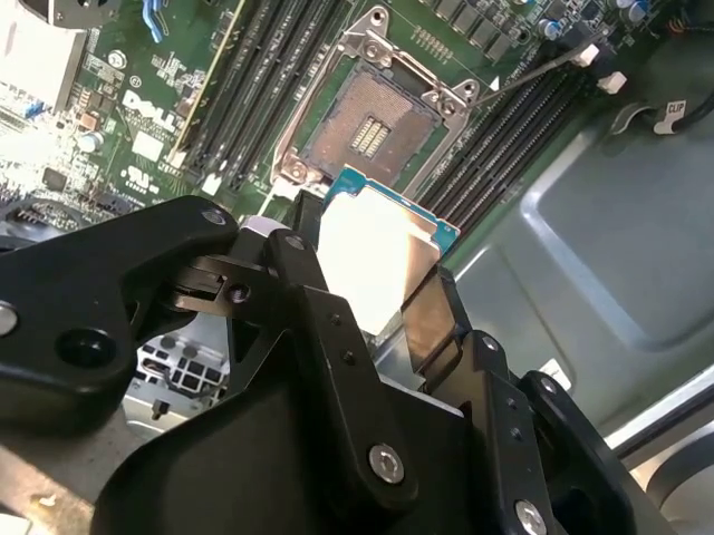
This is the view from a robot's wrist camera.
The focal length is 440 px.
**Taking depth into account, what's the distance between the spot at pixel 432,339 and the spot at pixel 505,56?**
15.1 cm.

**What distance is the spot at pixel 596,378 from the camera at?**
15.7 cm.

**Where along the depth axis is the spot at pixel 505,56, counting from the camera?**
20.9 cm.

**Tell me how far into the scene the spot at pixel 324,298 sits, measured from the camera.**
9.2 cm.

